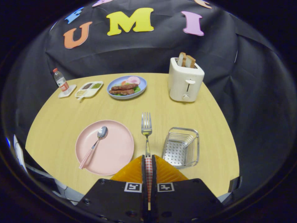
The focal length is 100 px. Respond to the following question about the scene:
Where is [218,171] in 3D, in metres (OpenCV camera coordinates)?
(0.226, 0.223, 0.200)

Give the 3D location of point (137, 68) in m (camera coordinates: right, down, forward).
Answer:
(-0.082, -0.367, 0.686)

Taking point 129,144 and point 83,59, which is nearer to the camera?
point 129,144

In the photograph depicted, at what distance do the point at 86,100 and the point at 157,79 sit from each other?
1.355 feet

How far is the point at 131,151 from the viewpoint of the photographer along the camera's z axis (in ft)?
0.85

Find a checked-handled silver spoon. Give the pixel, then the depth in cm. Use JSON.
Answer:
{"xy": [97, 143], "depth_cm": 28.0}

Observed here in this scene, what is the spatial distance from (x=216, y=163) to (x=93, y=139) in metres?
0.43

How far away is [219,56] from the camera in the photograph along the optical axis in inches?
20.27

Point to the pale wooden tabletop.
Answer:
(59, 117)

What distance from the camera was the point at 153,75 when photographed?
1.935 feet

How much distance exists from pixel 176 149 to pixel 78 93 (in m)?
0.58

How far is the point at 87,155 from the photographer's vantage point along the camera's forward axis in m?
0.23

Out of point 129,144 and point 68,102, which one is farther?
point 68,102

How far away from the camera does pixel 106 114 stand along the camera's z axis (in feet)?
1.25

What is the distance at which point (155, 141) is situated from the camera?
302 mm

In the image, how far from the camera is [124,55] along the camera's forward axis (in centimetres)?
59.7

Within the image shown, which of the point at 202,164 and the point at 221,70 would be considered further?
the point at 221,70

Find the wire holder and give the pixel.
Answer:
[181, 147]

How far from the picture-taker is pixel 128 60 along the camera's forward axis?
629 mm

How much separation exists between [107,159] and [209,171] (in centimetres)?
31.8

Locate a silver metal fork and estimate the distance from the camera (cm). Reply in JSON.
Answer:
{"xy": [146, 130], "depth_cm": 18.9}

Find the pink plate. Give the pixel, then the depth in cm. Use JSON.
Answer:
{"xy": [115, 151], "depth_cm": 26.8}
